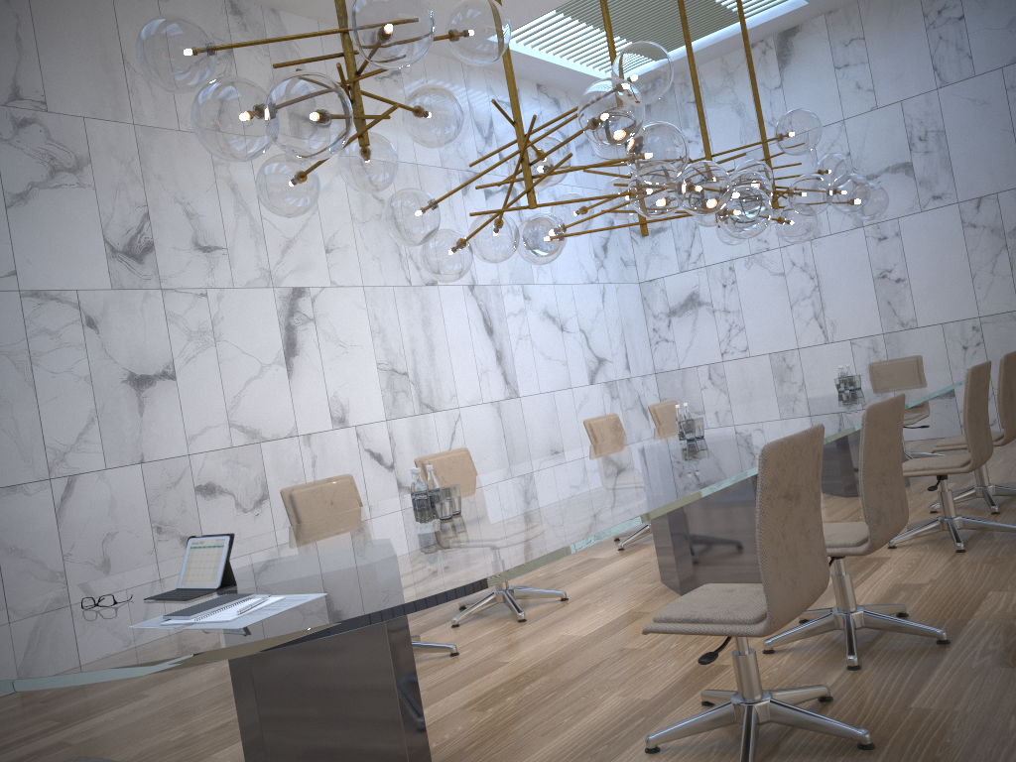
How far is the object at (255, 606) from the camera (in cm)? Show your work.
Opposite edges: (238, 613), (268, 597)
Real size ≈ 8.9 cm
Size in pixels = √((268 - 238)² + (613 - 597)²) = 34 px
Focal length ≈ 880 px
Distance from the camera = focal length · real size / size in pixels = 880 · 8.9 / 34 = 230.4 cm
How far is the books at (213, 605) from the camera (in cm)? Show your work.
Opposite edges: (165, 620), (249, 594)
Real size ≈ 23.5 cm
Size in pixels = √((249 - 165)² + (620 - 594)²) = 88 px
Distance from the camera = focal length · real size / size in pixels = 880 · 23.5 / 88 = 235.0 cm
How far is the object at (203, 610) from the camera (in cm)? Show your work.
Opposite edges: (135, 626), (270, 596)
Real size ≈ 36.9 cm
Size in pixels = √((270 - 135)² + (626 - 596)²) = 138 px
Distance from the camera = focal length · real size / size in pixels = 880 · 36.9 / 138 = 235.3 cm
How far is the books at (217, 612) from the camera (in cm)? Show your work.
Opposite edges: (162, 625), (283, 596)
Real size ≈ 32.3 cm
Size in pixels = √((283 - 162)² + (625 - 596)²) = 124 px
Distance from the camera = focal length · real size / size in pixels = 880 · 32.3 / 124 = 229.2 cm
